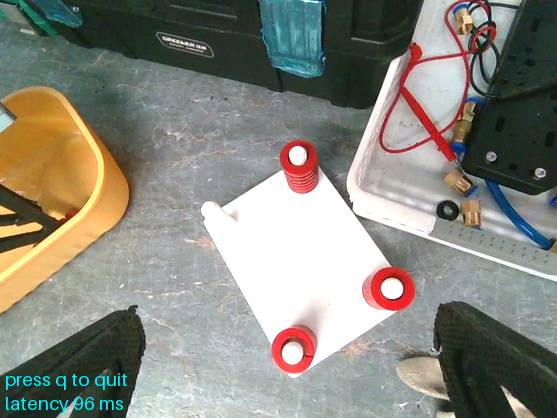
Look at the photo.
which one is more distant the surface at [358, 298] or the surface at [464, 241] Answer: the surface at [358, 298]
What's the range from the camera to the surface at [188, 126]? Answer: about 36.4 centimetres
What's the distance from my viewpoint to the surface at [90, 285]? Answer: about 32.9 centimetres
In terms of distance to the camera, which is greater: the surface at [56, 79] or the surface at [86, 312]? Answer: the surface at [56, 79]
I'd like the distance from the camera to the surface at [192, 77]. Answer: about 38.1 centimetres
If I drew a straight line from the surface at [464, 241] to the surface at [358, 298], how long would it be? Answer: about 9.9 centimetres
